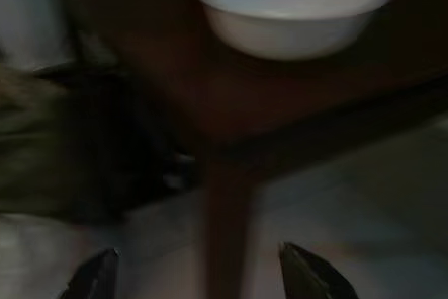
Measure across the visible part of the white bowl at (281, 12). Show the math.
Physical size ≈ 13.4 cm
Opposite edges: (207, 12), (371, 12)
Apparent size = 371 - 207 = 164 px
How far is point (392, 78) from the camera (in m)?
0.33
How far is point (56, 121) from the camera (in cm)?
93.1
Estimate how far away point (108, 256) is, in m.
0.11
